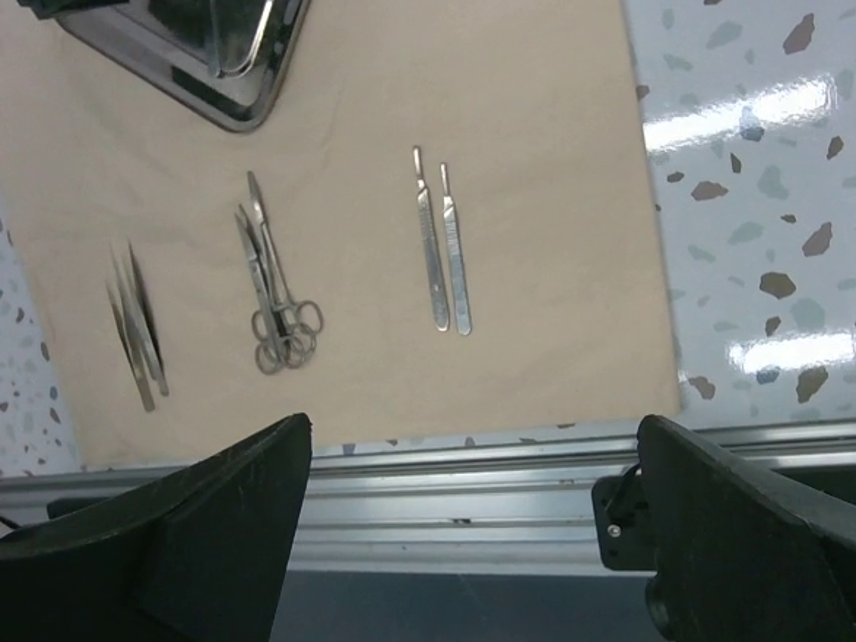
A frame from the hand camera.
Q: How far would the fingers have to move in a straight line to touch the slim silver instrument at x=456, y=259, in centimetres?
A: 29.0
